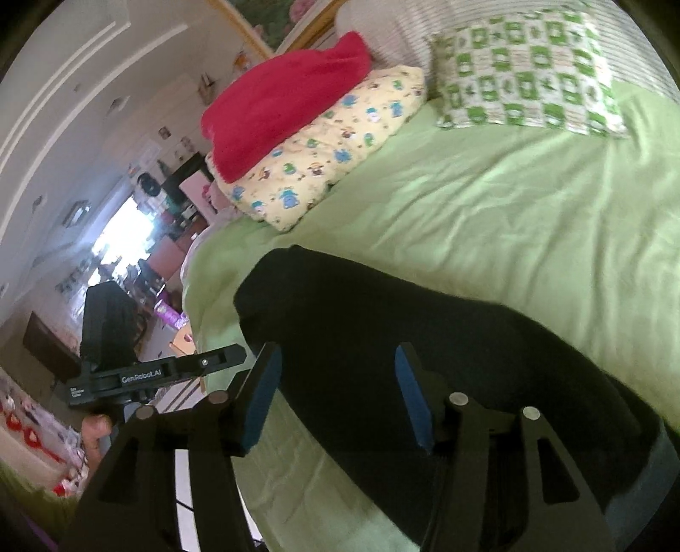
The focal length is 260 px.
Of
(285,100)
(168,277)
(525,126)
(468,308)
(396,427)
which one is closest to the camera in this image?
(396,427)

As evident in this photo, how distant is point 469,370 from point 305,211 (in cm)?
39.0

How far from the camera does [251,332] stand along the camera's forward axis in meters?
0.244

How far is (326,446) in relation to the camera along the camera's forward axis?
0.148 metres

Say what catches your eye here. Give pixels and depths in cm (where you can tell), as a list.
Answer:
- green checked pillow (527, 72)
- red blanket (281, 98): 41.0 cm

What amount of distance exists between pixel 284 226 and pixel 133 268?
409.8cm

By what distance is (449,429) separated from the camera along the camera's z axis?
2.54 inches

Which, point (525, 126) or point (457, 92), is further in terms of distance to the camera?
point (457, 92)

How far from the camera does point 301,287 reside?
24.6cm

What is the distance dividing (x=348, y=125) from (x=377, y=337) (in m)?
0.427

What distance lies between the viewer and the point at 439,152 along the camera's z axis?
0.344 meters

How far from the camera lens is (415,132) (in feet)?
1.417

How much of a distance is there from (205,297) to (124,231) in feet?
12.534

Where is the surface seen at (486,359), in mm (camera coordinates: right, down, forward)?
(89, 47, 135)

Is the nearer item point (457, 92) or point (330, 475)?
point (330, 475)

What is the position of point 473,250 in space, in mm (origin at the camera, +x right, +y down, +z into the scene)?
(121, -27, 212)

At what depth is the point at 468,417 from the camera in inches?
2.50

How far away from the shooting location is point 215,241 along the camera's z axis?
529 millimetres
